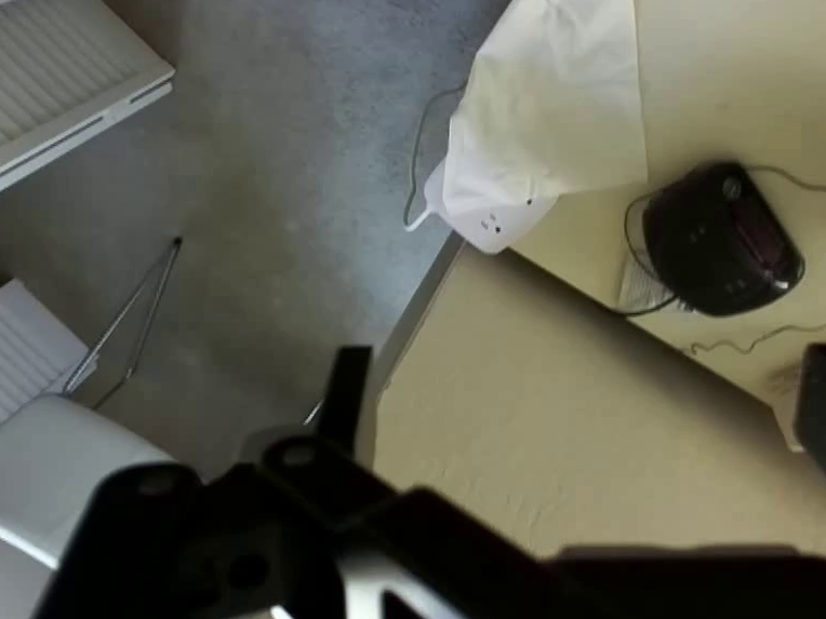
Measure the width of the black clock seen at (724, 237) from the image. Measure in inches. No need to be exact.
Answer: 4 in
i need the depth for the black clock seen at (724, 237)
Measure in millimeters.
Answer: 655 mm
